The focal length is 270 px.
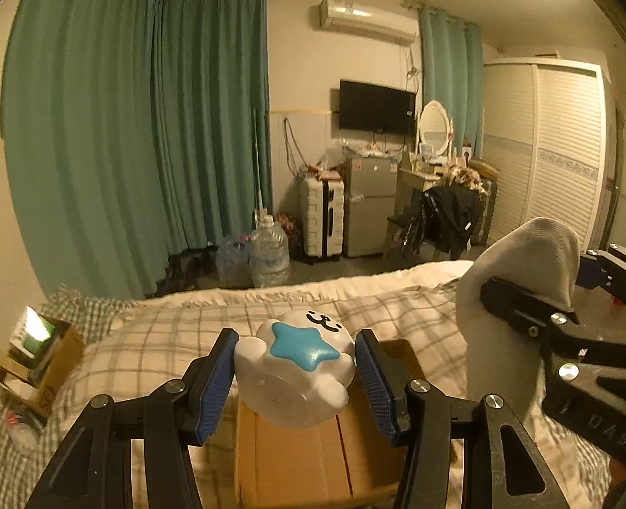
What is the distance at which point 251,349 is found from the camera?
0.322ft

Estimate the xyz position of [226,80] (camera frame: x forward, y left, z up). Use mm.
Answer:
(1741, 666, 1417)

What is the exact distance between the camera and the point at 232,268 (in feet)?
6.002

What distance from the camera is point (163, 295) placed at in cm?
159.6

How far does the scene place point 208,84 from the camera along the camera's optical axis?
1.726 m

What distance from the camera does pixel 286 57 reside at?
1739 mm

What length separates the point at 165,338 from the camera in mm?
370

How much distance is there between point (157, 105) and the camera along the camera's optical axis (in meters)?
1.606

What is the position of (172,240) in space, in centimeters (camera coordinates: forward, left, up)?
(207.9, 120.9, 13.3)

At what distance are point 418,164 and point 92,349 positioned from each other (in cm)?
240.3

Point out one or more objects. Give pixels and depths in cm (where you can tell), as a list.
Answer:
- cardboard box [306,456]
- bed [141,343]: 34.5 cm
- white toy [295,373]: 9.1 cm

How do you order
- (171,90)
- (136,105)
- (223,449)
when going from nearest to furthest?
(223,449)
(136,105)
(171,90)

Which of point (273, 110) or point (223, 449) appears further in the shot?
point (273, 110)

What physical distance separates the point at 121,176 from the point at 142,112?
0.664 m

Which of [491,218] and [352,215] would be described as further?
[491,218]

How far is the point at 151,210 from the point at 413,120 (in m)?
2.317

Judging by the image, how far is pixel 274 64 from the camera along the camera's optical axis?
1.750m

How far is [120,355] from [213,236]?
6.736 feet
